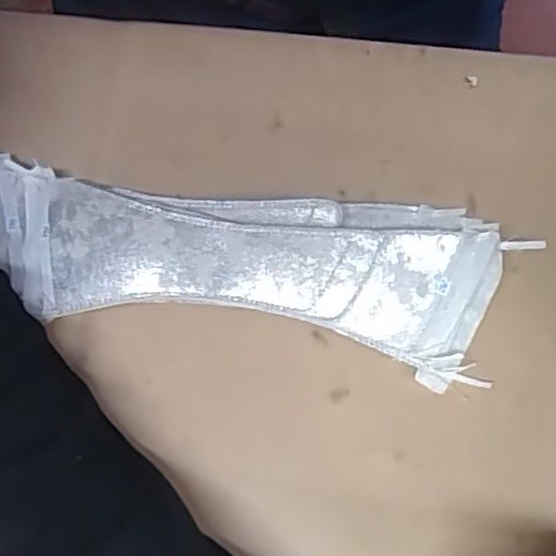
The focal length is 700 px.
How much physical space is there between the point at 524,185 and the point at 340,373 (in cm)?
13.0

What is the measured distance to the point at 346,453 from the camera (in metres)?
0.305

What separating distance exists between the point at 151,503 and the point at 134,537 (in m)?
0.017

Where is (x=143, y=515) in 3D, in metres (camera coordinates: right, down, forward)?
(-0.050, 0.088, 0.260)

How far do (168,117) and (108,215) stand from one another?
7.2cm

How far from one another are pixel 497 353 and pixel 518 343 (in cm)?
1.1

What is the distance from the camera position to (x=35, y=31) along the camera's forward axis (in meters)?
0.378

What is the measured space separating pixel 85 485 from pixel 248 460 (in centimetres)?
7.4

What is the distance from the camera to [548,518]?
29.2cm

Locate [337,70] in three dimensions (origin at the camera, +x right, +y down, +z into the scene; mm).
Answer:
(31, -105, 363)

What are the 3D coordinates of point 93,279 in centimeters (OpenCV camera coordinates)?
(-8.0, 0.1, 31.4)

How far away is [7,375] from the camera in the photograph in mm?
273

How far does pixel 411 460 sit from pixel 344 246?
9.9 centimetres

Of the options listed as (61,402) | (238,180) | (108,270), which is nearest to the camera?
(61,402)

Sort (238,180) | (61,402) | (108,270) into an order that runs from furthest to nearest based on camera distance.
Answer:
(238,180), (108,270), (61,402)

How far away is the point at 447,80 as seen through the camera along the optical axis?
359 mm

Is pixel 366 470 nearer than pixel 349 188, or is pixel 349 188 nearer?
pixel 366 470

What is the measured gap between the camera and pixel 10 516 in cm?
25.6

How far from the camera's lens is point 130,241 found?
31.2cm

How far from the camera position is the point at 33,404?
0.270m

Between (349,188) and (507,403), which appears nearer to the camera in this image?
(507,403)

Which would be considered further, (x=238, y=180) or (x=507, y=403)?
(x=238, y=180)

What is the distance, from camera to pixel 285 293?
0.306 metres
